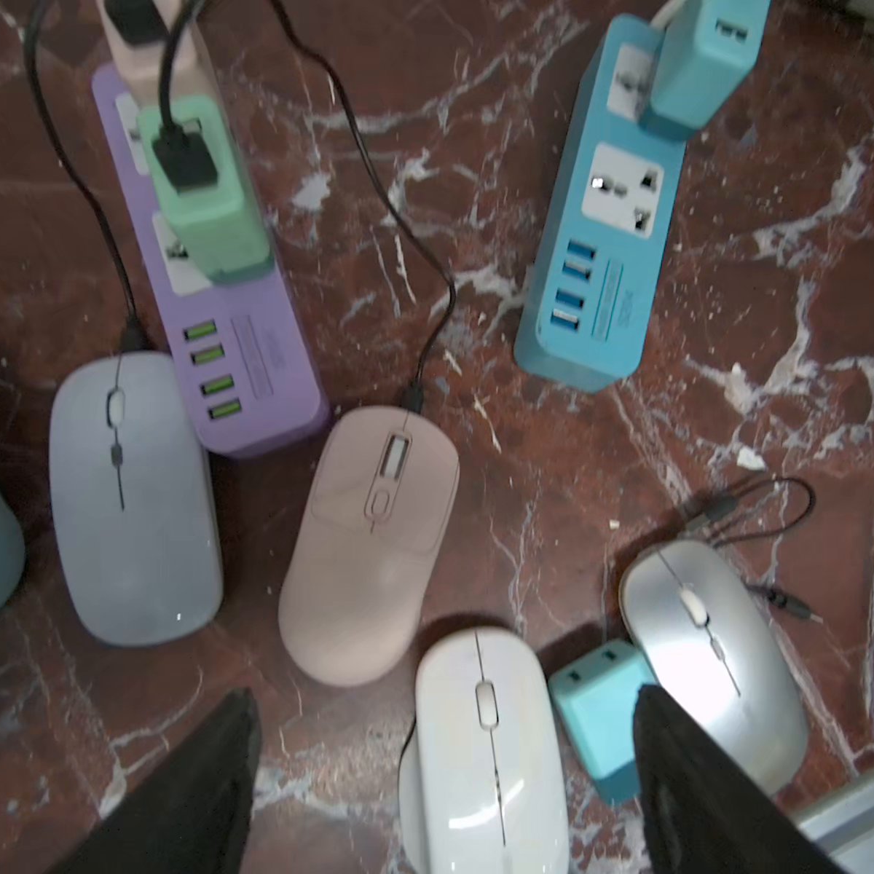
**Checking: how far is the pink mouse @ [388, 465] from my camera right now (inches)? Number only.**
7.8

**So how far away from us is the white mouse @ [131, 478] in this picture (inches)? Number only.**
7.5

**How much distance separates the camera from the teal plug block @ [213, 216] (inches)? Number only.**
6.1

